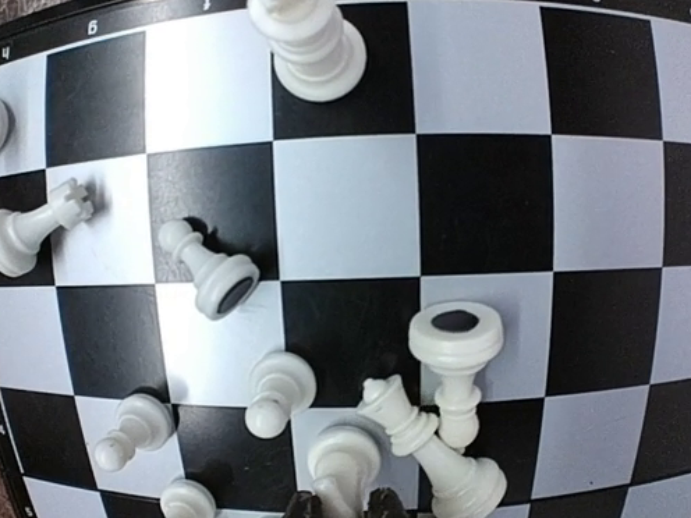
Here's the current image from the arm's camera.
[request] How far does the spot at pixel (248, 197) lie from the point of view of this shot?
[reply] approximately 4.2 inches
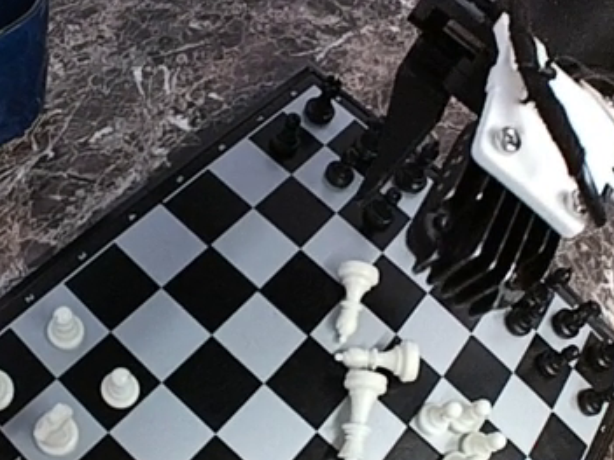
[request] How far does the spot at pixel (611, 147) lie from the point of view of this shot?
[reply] approximately 6.5 inches
